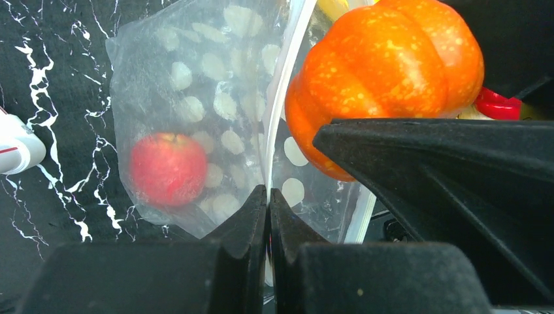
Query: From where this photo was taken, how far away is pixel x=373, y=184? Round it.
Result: Roughly 10 cm
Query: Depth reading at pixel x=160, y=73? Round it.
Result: Roughly 30 cm
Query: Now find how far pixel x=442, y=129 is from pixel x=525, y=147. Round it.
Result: Roughly 2 cm
